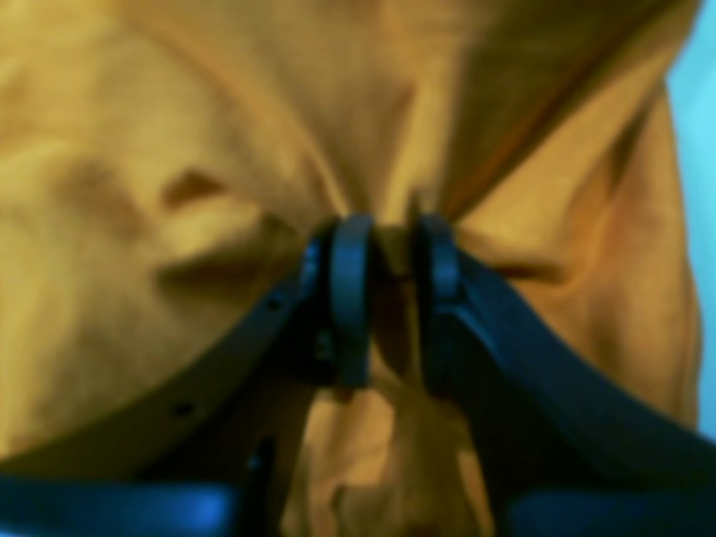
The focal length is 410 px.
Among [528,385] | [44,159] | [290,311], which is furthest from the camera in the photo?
[44,159]

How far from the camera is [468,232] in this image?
0.105 metres

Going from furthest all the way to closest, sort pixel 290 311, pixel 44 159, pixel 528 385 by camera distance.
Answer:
pixel 44 159, pixel 290 311, pixel 528 385

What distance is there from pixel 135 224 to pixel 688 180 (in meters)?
0.156

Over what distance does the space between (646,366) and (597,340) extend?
0.013 meters

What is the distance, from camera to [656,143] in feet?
0.330

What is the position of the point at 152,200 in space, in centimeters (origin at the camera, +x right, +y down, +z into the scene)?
(-5.5, -1.8, 11.5)

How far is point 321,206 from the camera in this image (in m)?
0.111

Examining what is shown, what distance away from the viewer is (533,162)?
0.340 feet

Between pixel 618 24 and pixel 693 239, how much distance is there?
6.4cm

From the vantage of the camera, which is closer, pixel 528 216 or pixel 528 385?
pixel 528 385

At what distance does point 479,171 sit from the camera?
0.355 ft

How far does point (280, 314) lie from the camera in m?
0.083

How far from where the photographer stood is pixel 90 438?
2.17 inches

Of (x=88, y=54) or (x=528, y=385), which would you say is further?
(x=88, y=54)

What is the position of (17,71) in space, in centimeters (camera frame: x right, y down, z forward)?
(-9.2, -5.4, 11.7)

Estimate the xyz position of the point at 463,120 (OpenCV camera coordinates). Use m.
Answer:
(0.028, -0.039, 0.107)

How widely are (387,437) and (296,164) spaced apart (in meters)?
0.076

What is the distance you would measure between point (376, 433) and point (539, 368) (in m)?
0.058

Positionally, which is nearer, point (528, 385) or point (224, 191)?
point (528, 385)

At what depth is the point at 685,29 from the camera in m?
0.108

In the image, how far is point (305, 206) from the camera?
0.366ft

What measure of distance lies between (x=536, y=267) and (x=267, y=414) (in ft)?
0.240
